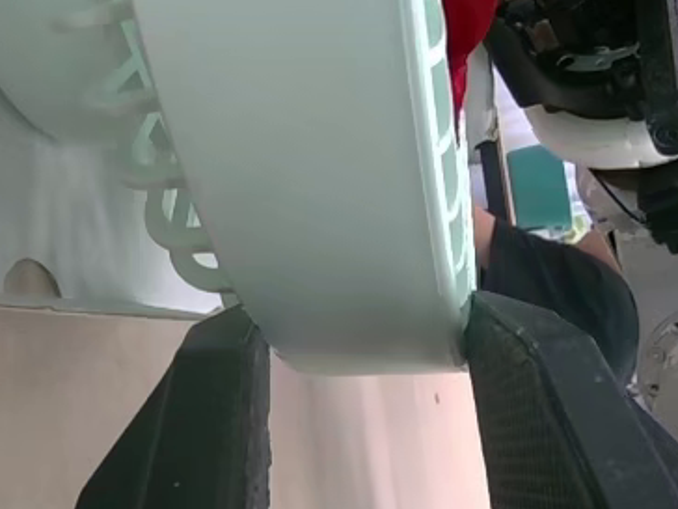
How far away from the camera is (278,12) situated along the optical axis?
65 mm

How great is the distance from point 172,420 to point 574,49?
14.4 cm

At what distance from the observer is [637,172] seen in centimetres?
20.9

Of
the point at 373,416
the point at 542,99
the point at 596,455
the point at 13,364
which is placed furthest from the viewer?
the point at 373,416

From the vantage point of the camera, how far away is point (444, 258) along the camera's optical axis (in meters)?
0.079

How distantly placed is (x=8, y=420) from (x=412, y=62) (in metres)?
0.103

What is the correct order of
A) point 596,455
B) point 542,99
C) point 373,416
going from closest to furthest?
point 596,455, point 542,99, point 373,416

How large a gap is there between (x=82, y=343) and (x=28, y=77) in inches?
2.28

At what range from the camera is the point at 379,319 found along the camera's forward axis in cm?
8.6

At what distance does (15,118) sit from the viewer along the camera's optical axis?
0.142 meters

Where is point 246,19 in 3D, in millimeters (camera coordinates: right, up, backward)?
(-8, 21, -65)

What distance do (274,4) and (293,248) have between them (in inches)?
0.98

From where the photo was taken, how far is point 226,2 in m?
0.065

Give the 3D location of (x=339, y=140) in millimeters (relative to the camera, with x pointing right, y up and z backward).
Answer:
(0, 11, -70)

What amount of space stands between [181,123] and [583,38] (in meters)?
0.130

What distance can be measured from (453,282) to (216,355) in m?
0.027

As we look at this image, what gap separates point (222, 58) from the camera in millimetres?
67

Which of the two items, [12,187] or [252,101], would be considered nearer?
[252,101]

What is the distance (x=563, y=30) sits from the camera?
0.562ft

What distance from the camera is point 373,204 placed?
73 millimetres

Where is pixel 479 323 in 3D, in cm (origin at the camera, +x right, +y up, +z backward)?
(1.7, -0.8, -8.6)

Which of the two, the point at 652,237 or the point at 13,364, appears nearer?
the point at 13,364

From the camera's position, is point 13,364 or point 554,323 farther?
point 13,364
